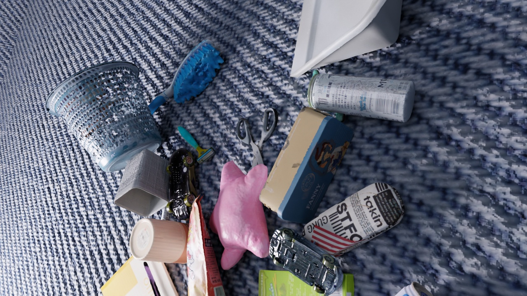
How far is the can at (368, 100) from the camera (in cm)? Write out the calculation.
Edge pixels: (307, 92), (414, 101)
Real size ≈ 15.8 cm
Size in pixels = √((414 - 307)² + (101 - 92)²) = 107 px
Focal length ≈ 380 px
Distance from the camera = focal length × real size / size in pixels = 380 × 15.8 / 107 = 56.1 cm
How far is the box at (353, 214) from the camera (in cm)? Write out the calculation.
Edge pixels: (311, 242), (398, 193)
Real size ≈ 14.1 cm
Size in pixels = √((398 - 311)² + (242 - 193)²) = 100 px
Distance from the camera = focal length × real size / size in pixels = 380 × 14.1 / 100 = 53.6 cm
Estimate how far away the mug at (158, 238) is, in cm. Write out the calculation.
Edge pixels: (129, 240), (187, 240)
Real size ≈ 11.4 cm
Size in pixels = 187 - 129 = 58 px
Distance from the camera = focal length × real size / size in pixels = 380 × 11.4 / 58 = 74.7 cm
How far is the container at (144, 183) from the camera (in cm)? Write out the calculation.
Edge pixels: (145, 149), (145, 216)
Real size ≈ 15.0 cm
Size in pixels = 216 - 149 = 67 px
Distance from the camera = focal length × real size / size in pixels = 380 × 15.0 / 67 = 85.1 cm
